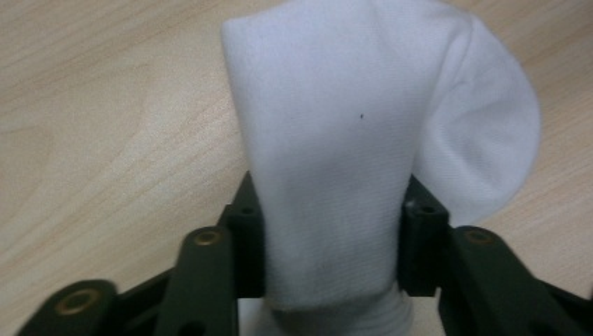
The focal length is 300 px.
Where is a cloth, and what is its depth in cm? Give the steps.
Position in the image: (383, 94)
Edges: (254, 178), (536, 145)
Size in pixels = √((536 - 254)² + (178 - 145)²) = 284 px
Real size ≈ 8.2 cm
Depth = focal length · real size / size in pixels = 300 · 8.2 / 284 = 8.7 cm
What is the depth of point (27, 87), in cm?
10.4
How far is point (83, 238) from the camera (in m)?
0.111
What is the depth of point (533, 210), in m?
0.113
